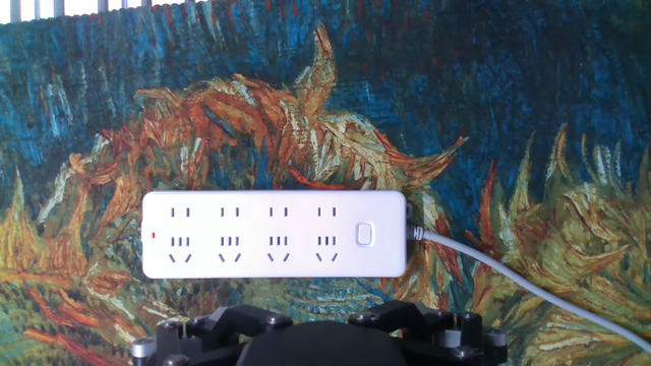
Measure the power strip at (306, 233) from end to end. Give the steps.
Actual size ≈ 22.8 cm
Endpoints: (141, 234), (405, 233)
Size in the image = √((405 − 141)² + (234 − 233)²) = 264 px
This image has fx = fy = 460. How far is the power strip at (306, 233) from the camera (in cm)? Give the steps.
Distance = focal length × actual size / size in the image = 460 × 22.8 / 264 = 39.7 cm
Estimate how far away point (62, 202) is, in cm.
42.3
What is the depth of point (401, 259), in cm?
40.3
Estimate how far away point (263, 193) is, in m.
0.400
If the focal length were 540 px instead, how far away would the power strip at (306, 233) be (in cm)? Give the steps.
Distance = focal length × actual size / size in the image = 540 × 22.8 / 264 = 46.6 cm
